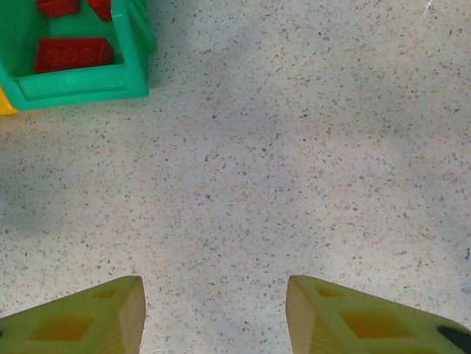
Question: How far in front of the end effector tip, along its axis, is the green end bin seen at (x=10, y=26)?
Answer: Approximately 9.1 in.

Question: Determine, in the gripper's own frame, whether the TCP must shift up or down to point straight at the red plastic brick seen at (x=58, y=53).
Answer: Up.

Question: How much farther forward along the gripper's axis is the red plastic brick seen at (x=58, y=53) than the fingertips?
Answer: Approximately 9.6 in.

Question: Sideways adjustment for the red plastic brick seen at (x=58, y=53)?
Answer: 5.4 in left.

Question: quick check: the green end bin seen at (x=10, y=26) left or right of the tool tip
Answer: Left.

